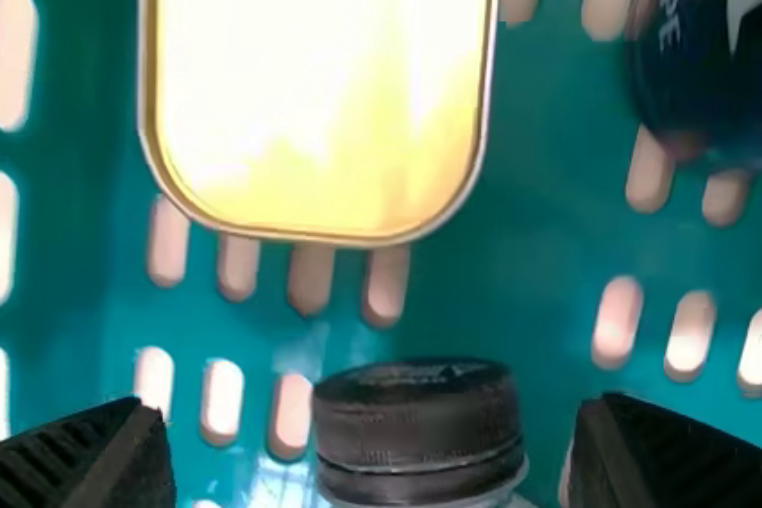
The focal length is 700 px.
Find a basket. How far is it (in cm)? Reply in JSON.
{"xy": [29, 285], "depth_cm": 14.4}
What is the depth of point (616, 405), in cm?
11.7
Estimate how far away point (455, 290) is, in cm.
16.7
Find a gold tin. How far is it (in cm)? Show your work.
Position in the image: (315, 68)
Edge pixels: (140, 91), (487, 91)
Span in pixels = 487 - 140 = 347 px
True span ≈ 5.5 cm
Distance from the camera = focal length * true span / span in pixels = 700 * 5.5 / 347 = 11.1 cm
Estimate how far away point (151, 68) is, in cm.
11.0
